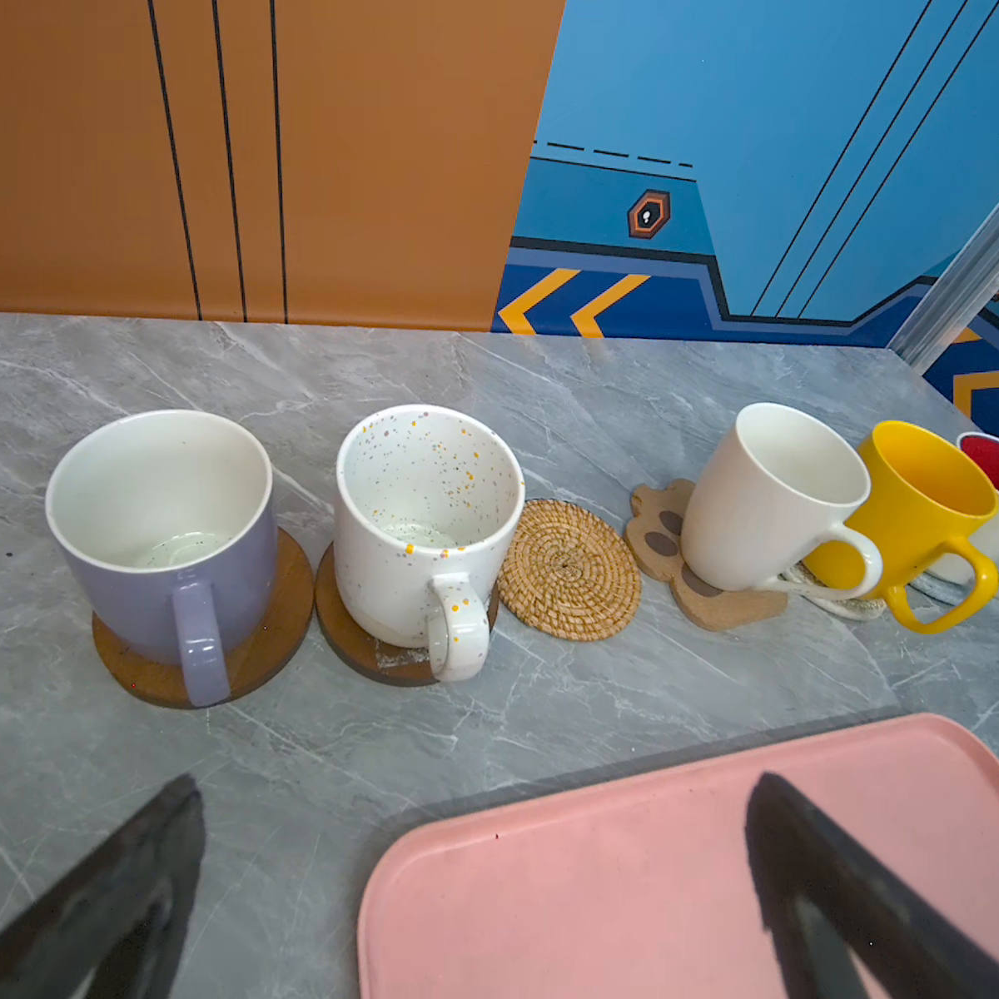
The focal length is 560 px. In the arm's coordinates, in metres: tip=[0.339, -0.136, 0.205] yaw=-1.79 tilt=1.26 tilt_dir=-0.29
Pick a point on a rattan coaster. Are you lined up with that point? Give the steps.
Rattan coaster: pixel (572, 580)
Going straight down, the gripper lands at: (370, 974)
Error right in the picture ≈ 0.109 m
Error up in the picture ≈ 0.191 m
Picture right, in the arm's axes = (cos(yaw), sin(yaw)) = (cos(-1.79), sin(-1.79)) = (-0.217, -0.976)
Picture up, in the arm's axes = (-sin(yaw), cos(yaw)) = (0.976, -0.217)
Move = error right × picture right + error up × picture up = 0.109 × (-0.217, -0.976) + 0.191 × (0.976, -0.217) = (0.163, -0.148) m
Goal = tip + move = (0.339, -0.136) + (0.163, -0.148) = (0.502, -0.284) m
Distance to move = √(0.163² + (-0.148)²) = 0.220 m
Lined up (within 0.02 m)? 0.220 ≥ 0.02, so no
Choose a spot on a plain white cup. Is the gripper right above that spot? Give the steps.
Plain white cup: pixel (782, 487)
Going straight down, the gripper lands at: (370, 974)
Error right in the picture ≈ 0.194 m
Error up in the picture ≈ 0.187 m
Picture right, in the arm's axes = (cos(yaw), sin(yaw)) = (cos(-1.79), sin(-1.79)) = (-0.217, -0.976)
Picture up, in the arm's axes = (-sin(yaw), cos(yaw)) = (0.976, -0.217)
Move = error right × picture right + error up × picture up = 0.194 × (-0.217, -0.976) + 0.187 × (0.976, -0.217) = (0.140, -0.230) m
Goal = tip + move = (0.339, -0.136) + (0.140, -0.230) = (0.479, -0.366) m
Distance to move = √(0.140² + (-0.230)²) = 0.269 m
Lined up (within 0.02 m)? 0.269 ≥ 0.02, so no
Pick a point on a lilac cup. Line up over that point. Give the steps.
Lilac cup: pixel (161, 514)
Going straight down, the gripper lands at: (370, 974)
Error right in the picture ≈ -0.132 m
Error up in the picture ≈ 0.170 m
Picture right, in the arm's axes = (cos(yaw), sin(yaw)) = (cos(-1.79), sin(-1.79)) = (-0.217, -0.976)
Picture up, in the arm's axes = (-sin(yaw), cos(yaw)) = (0.976, -0.217)
Move = error right × picture right + error up × picture up = -0.132 × (-0.217, -0.976) + 0.170 × (0.976, -0.217) = (0.195, 0.092) m
Goal = tip + move = (0.339, -0.136) + (0.195, 0.092) = (0.534, -0.044) m
Distance to move = √(0.195² + 0.092²) = 0.216 m
Lined up already (within 0.02 m)? 0.216 ≥ 0.02, so no
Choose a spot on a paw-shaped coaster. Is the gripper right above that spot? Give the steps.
Paw-shaped coaster: pixel (716, 608)
Going straight down, the gripper lands at: (370, 974)
Error right in the picture ≈ 0.210 m
Error up in the picture ≈ 0.182 m
Picture right, in the arm's axes = (cos(yaw), sin(yaw)) = (cos(-1.79), sin(-1.79)) = (-0.217, -0.976)
Picture up, in the arm's axes = (-sin(yaw), cos(yaw)) = (0.976, -0.217)
Move = error right × picture right + error up × picture up = 0.210 × (-0.217, -0.976) + 0.182 × (0.976, -0.217) = (0.132, -0.244) m
Goal = tip + move = (0.339, -0.136) + (0.132, -0.244) = (0.471, -0.380) m
Distance to move = √(0.132² + (-0.244)²) = 0.277 m
Lined up (within 0.02 m)? 0.277 ≥ 0.02, so no
